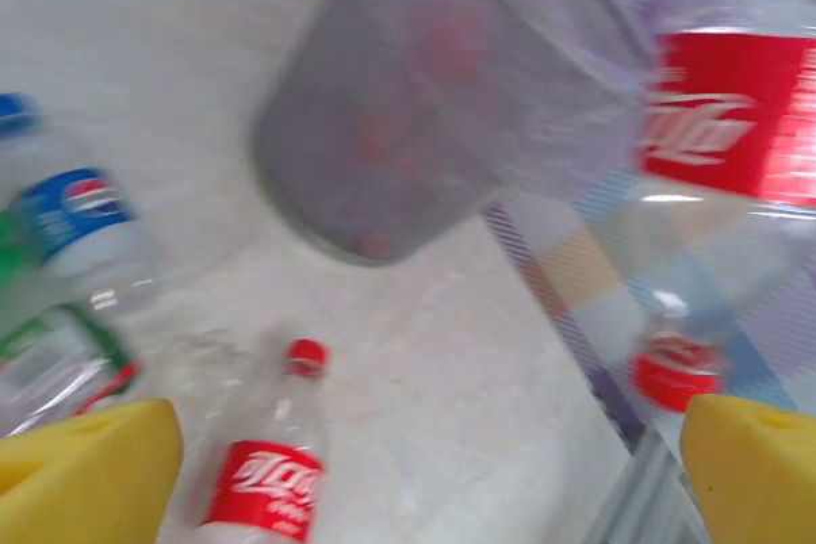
With only leftward moves allowed in the camera's view, which of the crushed red-labelled bottle near x=263, y=477 or the Pepsi bottle near x=83, y=230 should be moved to close the gap between them?
Answer:
The crushed red-labelled bottle
Facing the camera, which way do I nudge the crushed red-labelled bottle near x=263, y=477 so it gets nearer the Pepsi bottle near x=83, y=230, my right or left?
Answer:
Right
If this picture were rotated 90 degrees counterclockwise, which of the crushed red-labelled bottle near x=263, y=477 or the Pepsi bottle near x=83, y=230 would be further left?
Answer:
The Pepsi bottle
